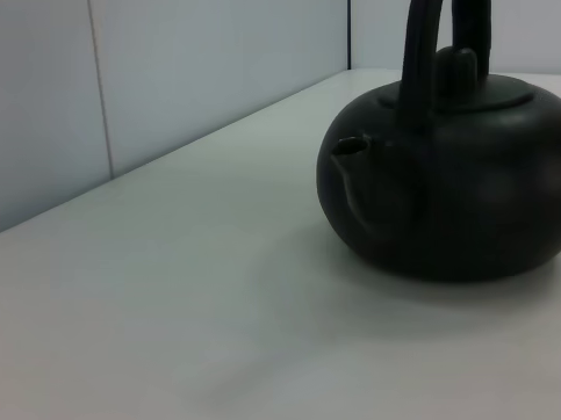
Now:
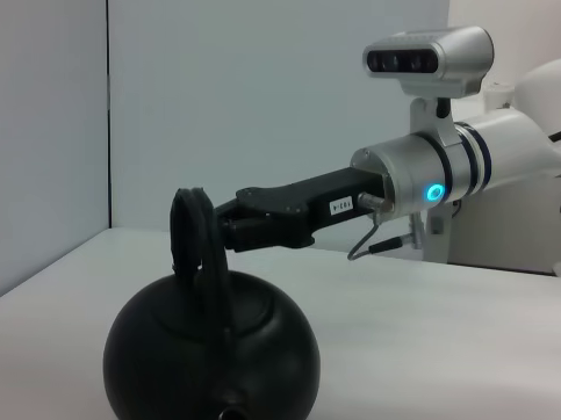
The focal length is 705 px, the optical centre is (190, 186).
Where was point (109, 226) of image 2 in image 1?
[348, 68]
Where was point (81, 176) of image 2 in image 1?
[314, 6]
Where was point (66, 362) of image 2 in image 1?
[294, 175]
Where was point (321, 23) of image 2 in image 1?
out of view
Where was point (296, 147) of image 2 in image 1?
out of view
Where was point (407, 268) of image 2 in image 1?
out of view
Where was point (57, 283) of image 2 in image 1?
[287, 115]
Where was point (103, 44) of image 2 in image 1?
out of view
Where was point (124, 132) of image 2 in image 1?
out of view
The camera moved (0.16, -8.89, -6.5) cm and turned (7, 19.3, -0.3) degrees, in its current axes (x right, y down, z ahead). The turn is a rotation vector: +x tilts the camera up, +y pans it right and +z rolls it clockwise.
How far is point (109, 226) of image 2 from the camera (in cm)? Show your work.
Same point in image 1: (348, 68)
Lens distortion: small
Corrected for the turn = (348, 68) rotated by (-7, -19.3, 0.3) degrees = (107, 157)
Shift in y = 157 - 226 = -69 px
Pixels from centre = 157 - 186 = -29 px
Depth = (focal length * move down - pixels from centre * move ahead) / shift = (705 * (-8.89) - (-29) * (-6.5)) / (-69) = (-6267.45 - 188.5) / (-69) = -6455.95 / (-69) = 93.6 cm
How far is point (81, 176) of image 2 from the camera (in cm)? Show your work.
Same point in image 1: (314, 6)
Lens distortion: small
Corrected for the turn = (314, 6) rotated by (-7, -19.3, 0.3) degrees = (75, 96)
Shift in y = 96 - 176 = -80 px
Pixels from centre = 96 - 186 = -90 px
Depth = (focal length * move down - pixels from centre * move ahead) / shift = (705 * (-8.89) - (-90) * (-6.5)) / (-80) = (-6267.45 - 585) / (-80) = -6852.45 / (-80) = 85.7 cm
